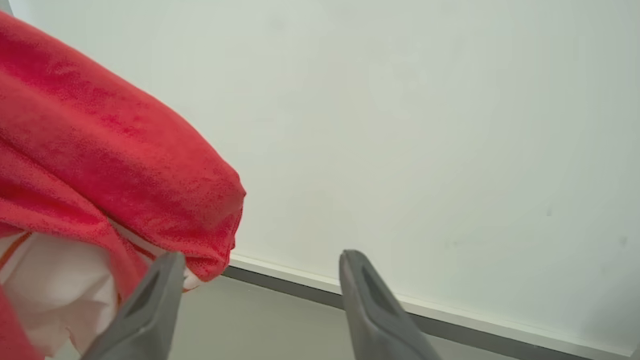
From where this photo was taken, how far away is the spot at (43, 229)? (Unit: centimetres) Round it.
About 12 centimeters.
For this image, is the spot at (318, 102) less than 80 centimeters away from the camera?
Yes.
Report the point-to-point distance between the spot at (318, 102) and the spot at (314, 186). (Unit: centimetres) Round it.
About 14 centimeters.
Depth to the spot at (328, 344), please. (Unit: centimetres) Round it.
About 68 centimeters.
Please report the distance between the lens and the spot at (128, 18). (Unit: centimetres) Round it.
About 70 centimeters.
